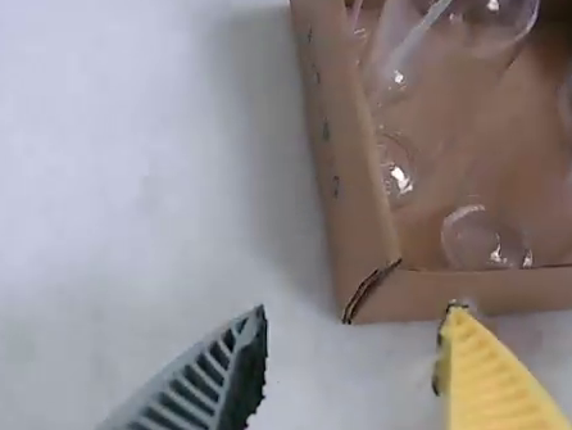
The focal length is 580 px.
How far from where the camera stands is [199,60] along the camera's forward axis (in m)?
0.247

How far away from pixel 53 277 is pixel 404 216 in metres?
0.130

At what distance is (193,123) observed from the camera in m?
0.231

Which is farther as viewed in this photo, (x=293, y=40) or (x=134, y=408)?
(x=293, y=40)

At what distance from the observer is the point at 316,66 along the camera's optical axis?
23.0cm

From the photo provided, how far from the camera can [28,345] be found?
18.3 cm

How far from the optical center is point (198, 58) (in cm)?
24.8

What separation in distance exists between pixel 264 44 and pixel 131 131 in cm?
7.2

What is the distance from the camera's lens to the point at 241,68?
9.77 inches

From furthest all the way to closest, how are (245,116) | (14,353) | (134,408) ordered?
1. (245,116)
2. (14,353)
3. (134,408)

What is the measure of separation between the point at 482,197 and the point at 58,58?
17.9 centimetres

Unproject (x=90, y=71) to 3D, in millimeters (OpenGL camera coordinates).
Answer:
(-78, 57, -238)

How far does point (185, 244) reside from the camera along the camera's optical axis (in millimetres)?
206

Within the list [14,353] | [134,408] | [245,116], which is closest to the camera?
[134,408]

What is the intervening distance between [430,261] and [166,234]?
0.327 ft

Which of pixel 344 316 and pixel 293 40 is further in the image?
pixel 293 40

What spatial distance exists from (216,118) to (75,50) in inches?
2.52

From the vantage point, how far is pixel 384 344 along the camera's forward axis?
0.195 metres

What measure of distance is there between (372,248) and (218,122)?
0.093m

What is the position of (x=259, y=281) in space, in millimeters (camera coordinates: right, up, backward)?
(-9, -23, -202)

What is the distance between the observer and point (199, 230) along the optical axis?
209mm

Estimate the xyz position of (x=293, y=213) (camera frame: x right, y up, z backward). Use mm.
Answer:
(3, 0, -217)

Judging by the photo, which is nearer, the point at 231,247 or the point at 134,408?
the point at 134,408
